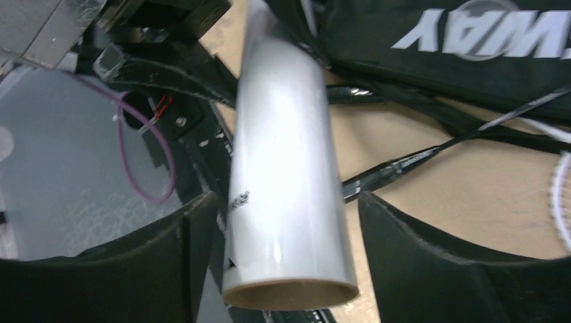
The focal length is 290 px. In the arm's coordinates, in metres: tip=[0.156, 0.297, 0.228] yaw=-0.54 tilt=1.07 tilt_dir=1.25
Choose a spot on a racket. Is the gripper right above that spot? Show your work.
Racket: at (387, 171)
Where the gripper would land: (287, 196)
Offset right in the image ≈ 0.038 m
Offset up in the image ≈ 0.031 m
Image right, in the arm's axes = (cos(yaw), sin(yaw)) = (cos(-0.54), sin(-0.54)) = (0.858, -0.514)
Image up, in the arm's axes = (-sin(yaw), cos(yaw)) = (0.514, 0.858)
Move = offset right · image right + offset up · image up = 0.038 · (0.858, -0.514) + 0.031 · (0.514, 0.858) = (0.049, 0.007) m
Target = tip + move = (0.156, 0.297) + (0.049, 0.007) = (0.205, 0.304) m
Distance to move = √(0.049² + 0.007²) = 0.049 m
Lined up (within 0.02 m)? 0.049 ≥ 0.02, so no
